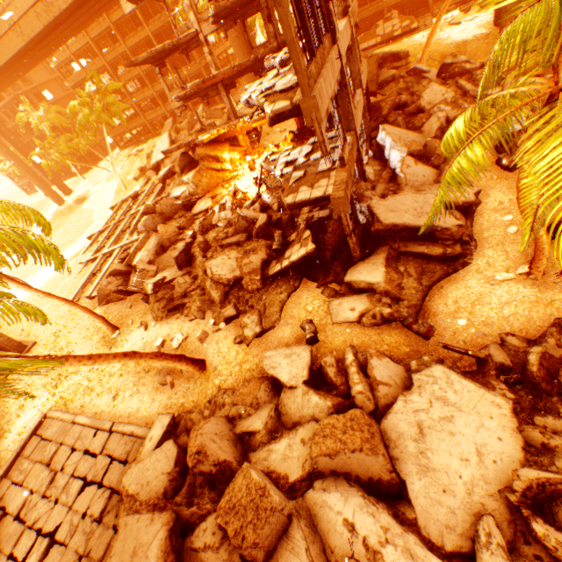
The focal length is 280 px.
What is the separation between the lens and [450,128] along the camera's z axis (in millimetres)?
6004

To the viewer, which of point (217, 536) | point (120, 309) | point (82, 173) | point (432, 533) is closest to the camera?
point (432, 533)

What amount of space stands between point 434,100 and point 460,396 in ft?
55.0

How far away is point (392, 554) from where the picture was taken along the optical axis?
5.04 metres

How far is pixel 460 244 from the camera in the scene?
35.5 ft

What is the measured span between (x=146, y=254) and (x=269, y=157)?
1126 centimetres

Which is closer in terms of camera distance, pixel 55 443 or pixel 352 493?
pixel 352 493

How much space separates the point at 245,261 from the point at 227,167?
1261 cm

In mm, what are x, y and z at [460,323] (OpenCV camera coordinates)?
(6101, 1447, 9547)

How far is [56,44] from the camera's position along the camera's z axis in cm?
3909

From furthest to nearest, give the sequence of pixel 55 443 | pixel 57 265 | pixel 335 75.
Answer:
pixel 55 443
pixel 335 75
pixel 57 265

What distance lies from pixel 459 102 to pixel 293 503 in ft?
66.2

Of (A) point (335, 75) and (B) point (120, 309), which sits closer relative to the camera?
(A) point (335, 75)

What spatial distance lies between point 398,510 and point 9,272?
57.9 metres

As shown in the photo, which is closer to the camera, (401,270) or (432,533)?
(432,533)

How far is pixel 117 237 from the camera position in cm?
2591

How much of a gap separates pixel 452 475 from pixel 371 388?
2.62m

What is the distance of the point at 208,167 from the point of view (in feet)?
75.9

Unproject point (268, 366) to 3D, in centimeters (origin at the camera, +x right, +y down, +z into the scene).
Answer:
(-44, 296, 971)

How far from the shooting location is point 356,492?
5.94m

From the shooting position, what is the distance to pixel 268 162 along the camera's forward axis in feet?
43.9

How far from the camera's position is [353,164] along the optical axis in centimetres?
1098

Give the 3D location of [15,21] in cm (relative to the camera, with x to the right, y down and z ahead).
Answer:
(-2727, -2664, 2884)
